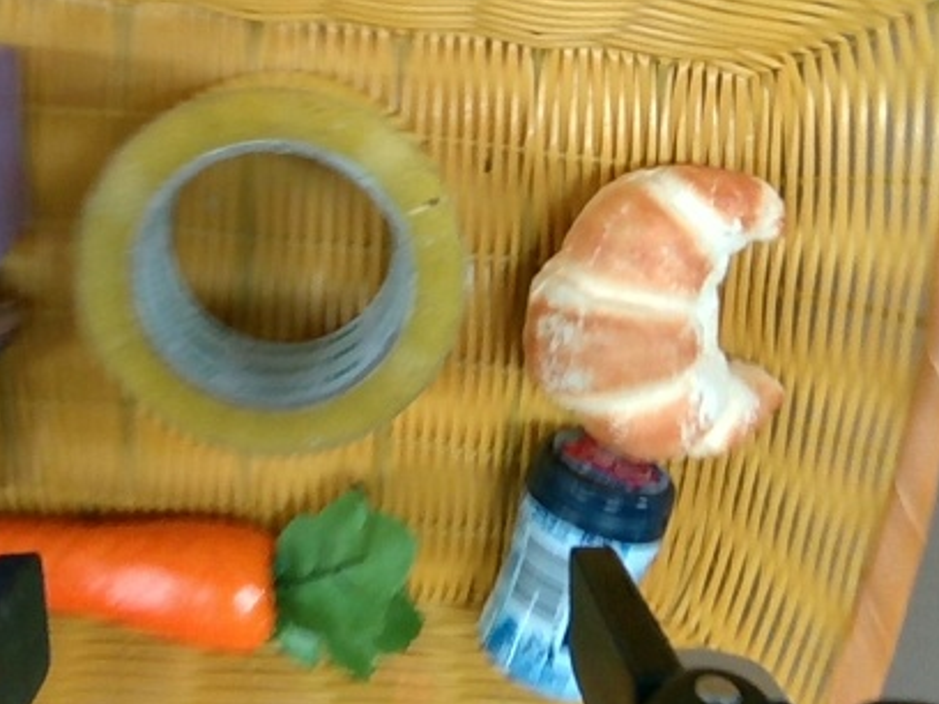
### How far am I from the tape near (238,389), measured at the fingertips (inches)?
Approximately 4.5 in

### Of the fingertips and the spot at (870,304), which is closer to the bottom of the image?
The fingertips

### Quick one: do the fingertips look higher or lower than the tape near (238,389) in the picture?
Lower

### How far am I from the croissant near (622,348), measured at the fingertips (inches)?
Approximately 5.3 in

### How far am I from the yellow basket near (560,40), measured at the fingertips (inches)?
Approximately 7.2 in

